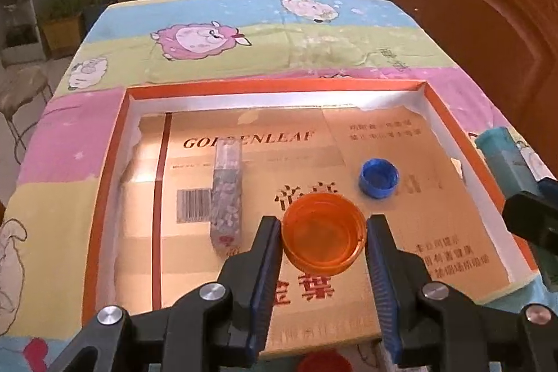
To sit in the horizontal centre of the image, should the blue bottle cap @ x=379, y=175 move right or left?
Left
Which 3D move takes the blue bottle cap @ x=379, y=175 to the orange-rimmed box @ x=305, y=132, stated as camera left/right, up/down and forward/back distances? (Unit: m)
0.061 metres to the left, 0.034 metres up, 0.040 metres forward
would the orange-rimmed box @ x=305, y=132 travel farther from the camera or closer to it on its way to the orange bottle cap @ x=323, y=229?
Closer
Considering only width, is the blue bottle cap @ x=379, y=175 too wide to pass between fingers opened to 0.05 metres?
No
